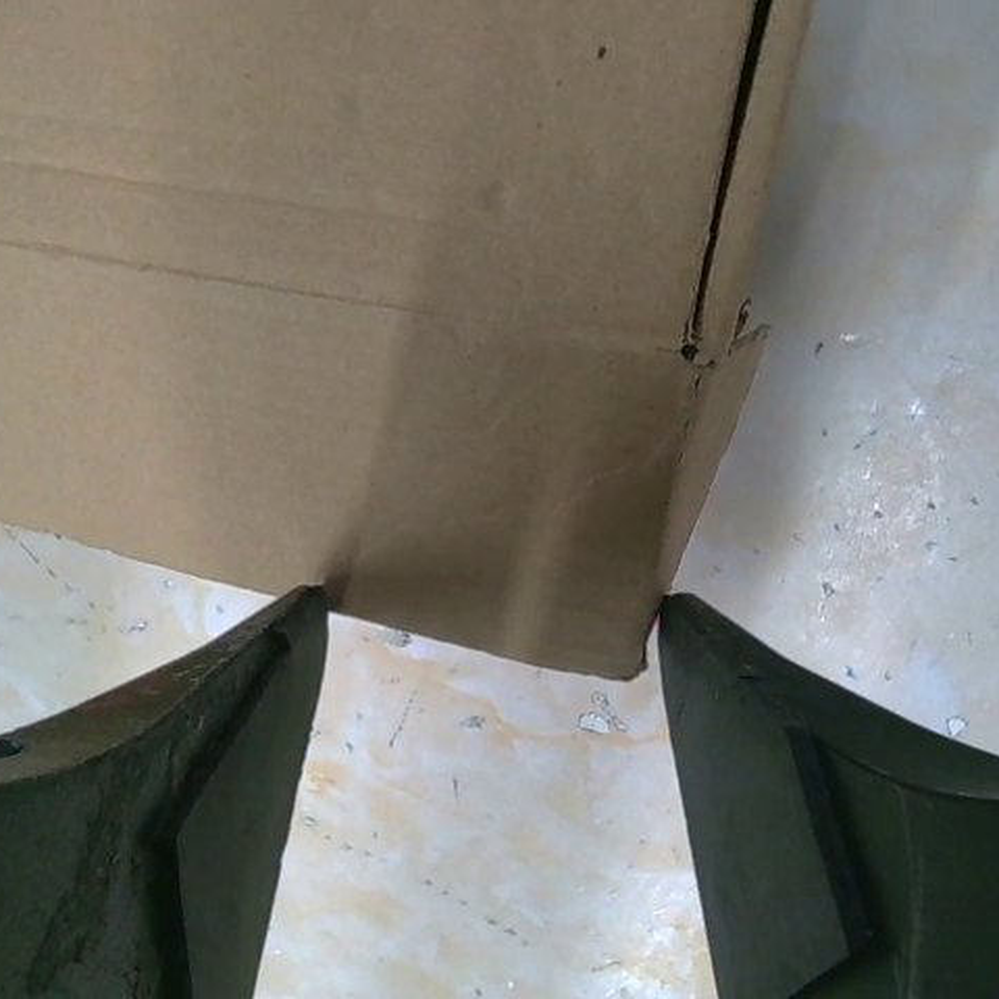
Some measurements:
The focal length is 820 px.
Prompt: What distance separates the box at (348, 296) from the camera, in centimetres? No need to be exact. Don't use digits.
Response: Twelve centimetres.

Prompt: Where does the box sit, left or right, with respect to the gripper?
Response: Left.

